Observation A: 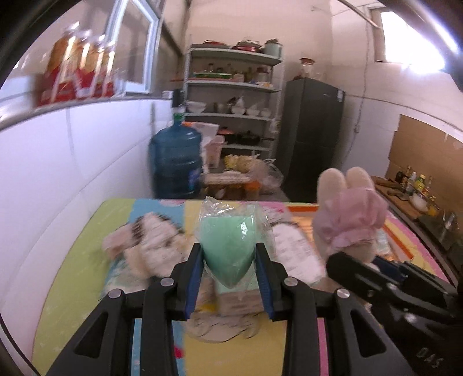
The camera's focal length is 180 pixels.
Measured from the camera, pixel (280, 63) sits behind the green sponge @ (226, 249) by 55.1 inches.
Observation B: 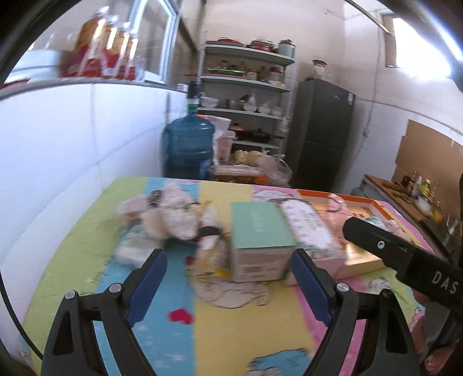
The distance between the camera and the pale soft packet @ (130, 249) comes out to 8.0 inches.
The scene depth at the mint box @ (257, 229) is 8.0 inches.
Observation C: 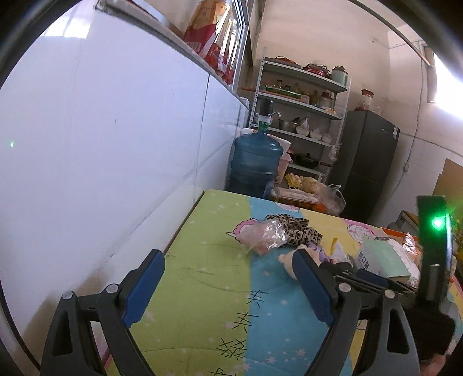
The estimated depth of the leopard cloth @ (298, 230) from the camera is 12.1 inches.
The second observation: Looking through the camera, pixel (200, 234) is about 9.2 inches away.
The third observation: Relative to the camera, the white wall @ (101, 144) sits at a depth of 3.6 inches.
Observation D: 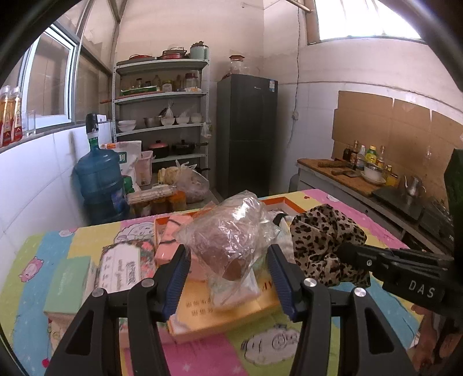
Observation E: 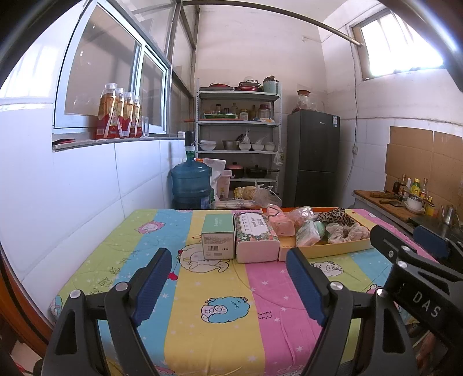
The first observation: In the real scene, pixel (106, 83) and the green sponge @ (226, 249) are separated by 20.3 inches, point to point.
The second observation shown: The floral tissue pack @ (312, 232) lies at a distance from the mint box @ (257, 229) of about 3.2 inches.
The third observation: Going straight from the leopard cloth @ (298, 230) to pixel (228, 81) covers 15.9 inches.
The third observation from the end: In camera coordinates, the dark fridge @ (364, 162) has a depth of 58.6 inches.
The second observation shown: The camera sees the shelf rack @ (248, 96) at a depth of 71.6 inches.
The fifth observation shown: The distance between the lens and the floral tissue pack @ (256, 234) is 13.6 inches.
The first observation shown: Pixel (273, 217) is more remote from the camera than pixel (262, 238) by 10.4 inches.
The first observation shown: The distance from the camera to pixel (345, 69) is 56.5 inches.
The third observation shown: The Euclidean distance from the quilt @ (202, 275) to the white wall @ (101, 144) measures 7.3 inches.
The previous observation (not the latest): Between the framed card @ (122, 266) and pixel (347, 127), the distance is 66.2 inches.
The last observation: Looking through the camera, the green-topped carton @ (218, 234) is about 13.3 inches away.
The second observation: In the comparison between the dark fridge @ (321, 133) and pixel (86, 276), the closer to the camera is pixel (86, 276).
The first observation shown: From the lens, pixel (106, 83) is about 12.0 inches away.
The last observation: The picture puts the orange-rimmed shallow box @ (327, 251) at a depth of 13.6 inches.
